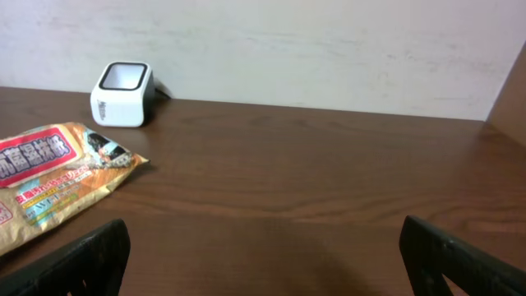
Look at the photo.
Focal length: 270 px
Is the gap between the fingertips and the packet near (49, 181) smaller than 140 millimeters? Write 1 for yes and 0 for no.
0
